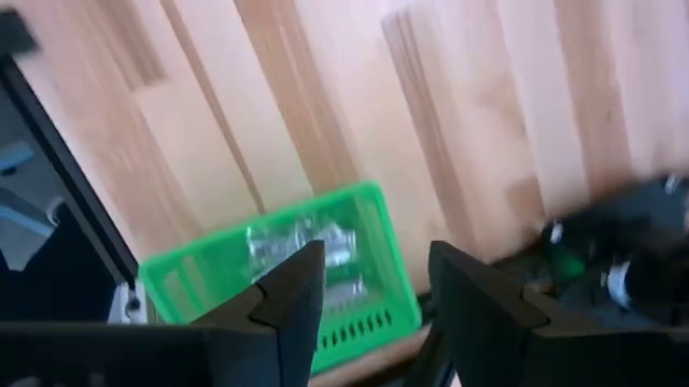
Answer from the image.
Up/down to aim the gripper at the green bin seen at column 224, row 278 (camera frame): Down.
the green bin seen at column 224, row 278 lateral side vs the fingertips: Left.
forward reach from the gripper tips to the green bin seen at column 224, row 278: 5.2 inches.
